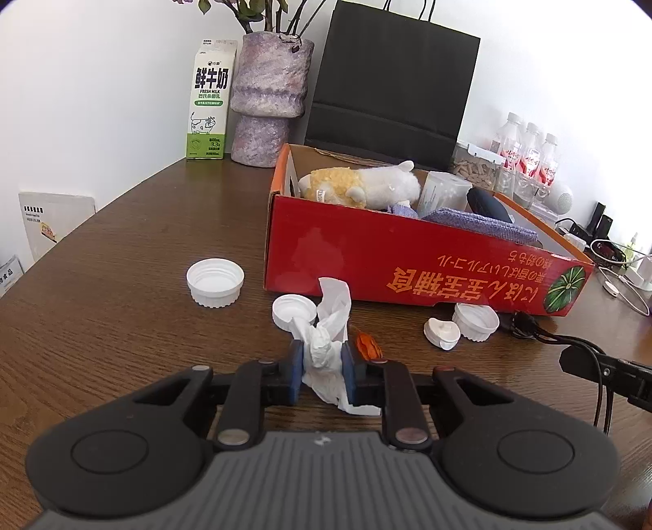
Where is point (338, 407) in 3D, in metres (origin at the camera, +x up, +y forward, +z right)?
(-0.071, 0.150, 0.008)

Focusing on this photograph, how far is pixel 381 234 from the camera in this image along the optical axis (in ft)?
0.625

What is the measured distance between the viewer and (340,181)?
248mm

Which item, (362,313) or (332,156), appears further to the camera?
(332,156)

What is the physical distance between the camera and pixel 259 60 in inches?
15.39

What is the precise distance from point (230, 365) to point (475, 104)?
0.656m

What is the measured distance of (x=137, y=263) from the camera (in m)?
0.225

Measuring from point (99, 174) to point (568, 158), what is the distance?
1214 millimetres

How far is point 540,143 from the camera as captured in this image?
20.35 inches

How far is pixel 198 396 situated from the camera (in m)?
0.075

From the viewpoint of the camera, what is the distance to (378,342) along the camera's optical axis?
7.95 inches

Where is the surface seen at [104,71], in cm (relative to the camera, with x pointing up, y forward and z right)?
(48.8, 46.4, -52.8)

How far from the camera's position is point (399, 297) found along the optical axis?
0.222 meters

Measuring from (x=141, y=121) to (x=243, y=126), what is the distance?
0.307 metres

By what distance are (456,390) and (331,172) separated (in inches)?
8.46

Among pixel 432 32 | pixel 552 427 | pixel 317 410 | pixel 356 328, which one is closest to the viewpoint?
pixel 552 427

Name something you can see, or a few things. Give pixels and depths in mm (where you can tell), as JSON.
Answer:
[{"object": "red cardboard box", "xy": [408, 253], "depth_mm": 200}, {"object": "plush toy", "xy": [367, 186]}, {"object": "milk carton", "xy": [210, 98], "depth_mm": 448}, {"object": "small white lid", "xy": [442, 332], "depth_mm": 206}, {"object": "purple vase", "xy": [269, 98], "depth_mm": 428}, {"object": "purple cloth", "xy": [481, 224], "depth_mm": 190}]

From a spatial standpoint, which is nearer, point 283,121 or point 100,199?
point 283,121
